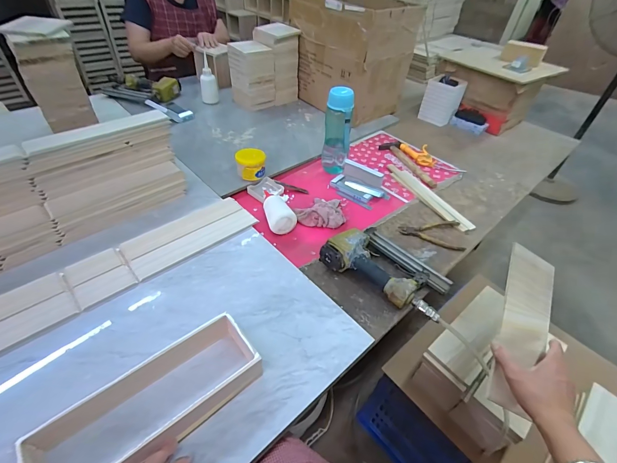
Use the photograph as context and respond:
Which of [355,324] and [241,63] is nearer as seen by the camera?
[355,324]

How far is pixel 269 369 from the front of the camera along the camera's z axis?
1.641ft

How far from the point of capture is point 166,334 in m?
0.543

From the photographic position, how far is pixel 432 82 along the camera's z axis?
1.181 meters

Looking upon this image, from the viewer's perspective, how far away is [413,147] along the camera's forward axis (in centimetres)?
106.4

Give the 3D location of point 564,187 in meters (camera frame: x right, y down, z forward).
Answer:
(1.724, -0.297, 2.119)

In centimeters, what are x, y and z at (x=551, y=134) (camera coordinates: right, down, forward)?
(91.9, -36.7, 119.1)

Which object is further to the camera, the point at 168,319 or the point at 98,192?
the point at 98,192

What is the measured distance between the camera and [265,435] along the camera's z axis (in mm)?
434

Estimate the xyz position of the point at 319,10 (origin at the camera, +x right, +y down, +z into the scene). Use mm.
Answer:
(36, -725, 1034)

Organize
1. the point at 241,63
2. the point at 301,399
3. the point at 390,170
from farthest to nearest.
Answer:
1. the point at 241,63
2. the point at 390,170
3. the point at 301,399

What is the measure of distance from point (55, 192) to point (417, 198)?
85.9 cm

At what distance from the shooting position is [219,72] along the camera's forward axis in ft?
4.191

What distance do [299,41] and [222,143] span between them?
1.649 feet

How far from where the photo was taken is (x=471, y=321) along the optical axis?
0.759 metres

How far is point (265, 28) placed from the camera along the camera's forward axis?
43.70 inches

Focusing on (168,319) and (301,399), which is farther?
(168,319)

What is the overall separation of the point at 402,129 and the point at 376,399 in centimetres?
93.2

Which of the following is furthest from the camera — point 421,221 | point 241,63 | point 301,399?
point 241,63

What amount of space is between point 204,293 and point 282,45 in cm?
93.0

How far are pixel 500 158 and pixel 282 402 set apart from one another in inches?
41.31

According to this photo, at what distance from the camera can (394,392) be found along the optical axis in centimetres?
84.2

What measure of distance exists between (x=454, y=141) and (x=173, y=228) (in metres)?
0.993
